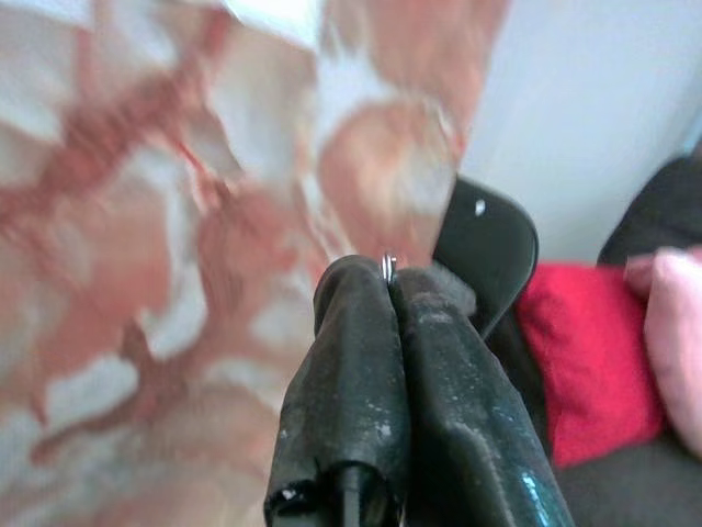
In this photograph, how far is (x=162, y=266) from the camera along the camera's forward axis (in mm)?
157

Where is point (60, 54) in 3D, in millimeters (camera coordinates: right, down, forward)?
(-73, -50, 112)

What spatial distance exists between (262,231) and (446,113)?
4.53 inches

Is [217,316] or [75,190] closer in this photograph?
[75,190]

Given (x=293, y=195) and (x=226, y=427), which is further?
(x=226, y=427)

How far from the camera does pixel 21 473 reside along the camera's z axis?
0.508ft

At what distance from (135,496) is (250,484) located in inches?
2.87

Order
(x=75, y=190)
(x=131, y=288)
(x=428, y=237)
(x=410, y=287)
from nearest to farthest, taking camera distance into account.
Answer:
(x=410, y=287), (x=75, y=190), (x=131, y=288), (x=428, y=237)

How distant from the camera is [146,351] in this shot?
0.168 meters

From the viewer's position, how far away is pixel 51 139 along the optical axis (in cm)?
11.8

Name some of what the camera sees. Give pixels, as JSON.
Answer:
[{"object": "small metal key ring", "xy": [389, 265]}]

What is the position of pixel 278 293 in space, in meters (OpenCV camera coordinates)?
(-0.033, 0.018, 0.202)

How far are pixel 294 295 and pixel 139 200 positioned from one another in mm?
89

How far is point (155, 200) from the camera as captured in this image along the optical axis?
0.144 metres

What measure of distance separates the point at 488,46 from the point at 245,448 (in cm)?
24.7

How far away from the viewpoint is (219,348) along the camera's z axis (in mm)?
193

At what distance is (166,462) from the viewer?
7.92 inches

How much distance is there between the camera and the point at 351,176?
0.201 m
